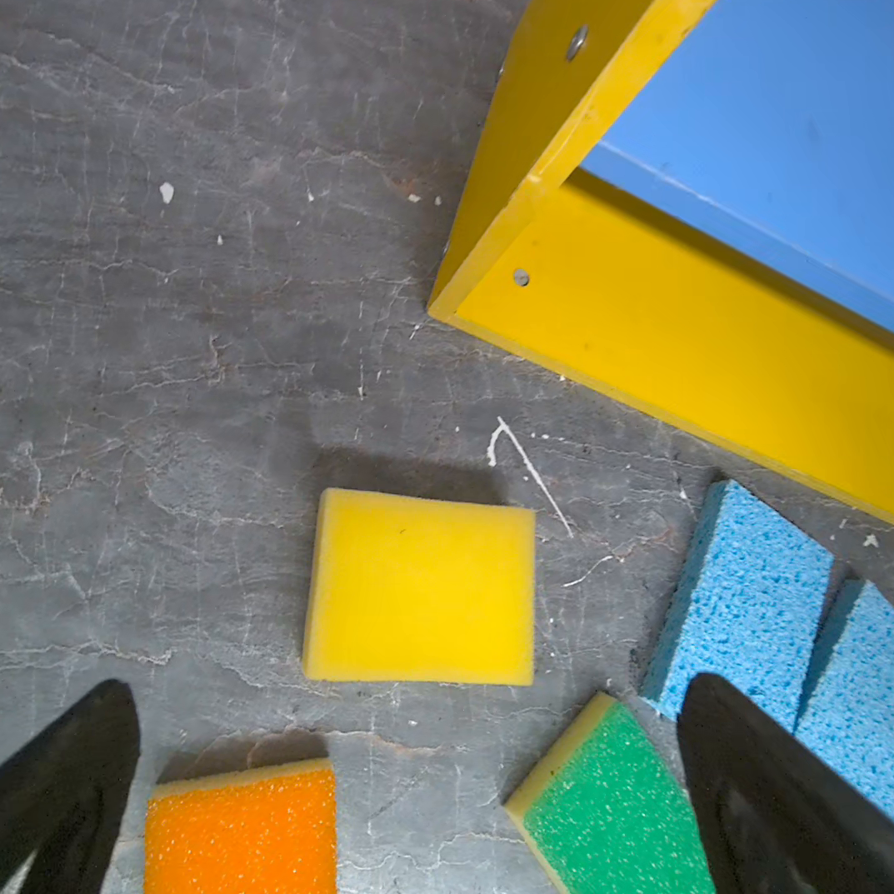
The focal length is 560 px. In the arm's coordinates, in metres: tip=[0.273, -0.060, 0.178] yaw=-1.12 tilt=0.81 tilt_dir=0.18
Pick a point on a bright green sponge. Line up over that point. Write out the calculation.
Bright green sponge: pixel (603, 812)
Going straight down, the gripper lands at: (311, 647)
Offset right in the image ≈ 0.131 m
Offset up in the image ≈ -0.069 m
Image right, in the arm's axes = (cos(yaw), sin(yaw)) = (cos(-1.12), sin(-1.12)) = (0.436, -0.900)
Image up, in the arm's axes = (-sin(yaw), cos(yaw)) = (0.900, 0.436)
Move = offset right × image right + offset up × image up = 0.131 × (0.436, -0.900) + (-0.069) × (0.900, 0.436) = (-0.005, -0.148) m
Goal = tip + move = (0.273, -0.060) + (-0.005, -0.148) = (0.268, -0.208) m
Distance to move = √((-0.005)² + (-0.148)²) = 0.148 m
Lined up before the move (within 0.02 m)? 0.148 ≥ 0.02, so no
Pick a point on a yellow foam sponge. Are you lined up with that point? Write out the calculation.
Yellow foam sponge: pixel (420, 566)
Going straight down, the gripper lands at: (311, 647)
Offset right in the image ≈ 0.044 m
Offset up in the image ≈ 0.029 m
Image right, in the arm's axes = (cos(yaw), sin(yaw)) = (cos(-1.12), sin(-1.12)) = (0.436, -0.900)
Image up, in the arm's axes = (-sin(yaw), cos(yaw)) = (0.900, 0.436)
Move = offset right × image right + offset up × image up = 0.044 × (0.436, -0.900) + 0.029 × (0.900, 0.436) = (0.045, -0.027) m
Goal = tip + move = (0.273, -0.060) + (0.045, -0.027) = (0.318, -0.087) m
Distance to move = √(0.045² + (-0.027)²) = 0.052 m
Lined up (within 0.02 m)? 0.052 ≥ 0.02, so no
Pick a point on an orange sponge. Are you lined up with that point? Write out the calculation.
Orange sponge: pixel (237, 830)
Going straight down, the gripper lands at: (311, 647)
Offset right in the image ≈ -0.024 m
Offset up in the image ≈ -0.059 m
Image right, in the arm's axes = (cos(yaw), sin(yaw)) = (cos(-1.12), sin(-1.12)) = (0.436, -0.900)
Image up, in the arm's axes = (-sin(yaw), cos(yaw)) = (0.900, 0.436)
Move = offset right × image right + offset up × image up = -0.024 × (0.436, -0.900) + (-0.059) × (0.900, 0.436) = (-0.064, -0.004) m
Goal = tip + move = (0.273, -0.060) + (-0.064, -0.004) = (0.209, -0.064) m
Distance to move = √((-0.064)² + (-0.004)²) = 0.064 m
Lined up (within 0.02 m)? 0.064 ≥ 0.02, so no
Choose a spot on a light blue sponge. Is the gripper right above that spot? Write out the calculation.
Light blue sponge: pixel (753, 583)
Going straight down, the gripper lands at: (311, 647)
Offset right in the image ≈ 0.235 m
Offset up in the image ≈ 0.020 m
Image right, in the arm's axes = (cos(yaw), sin(yaw)) = (cos(-1.12), sin(-1.12)) = (0.436, -0.900)
Image up, in the arm's axes = (-sin(yaw), cos(yaw)) = (0.900, 0.436)
Move = offset right × image right + offset up × image up = 0.235 × (0.436, -0.900) + 0.020 × (0.900, 0.436) = (0.120, -0.203) m
Goal = tip + move = (0.273, -0.060) + (0.120, -0.203) = (0.393, -0.263) m
Distance to move = √(0.120² + (-0.203)²) = 0.236 m
Lined up (within 0.02 m)? 0.236 ≥ 0.02, so no
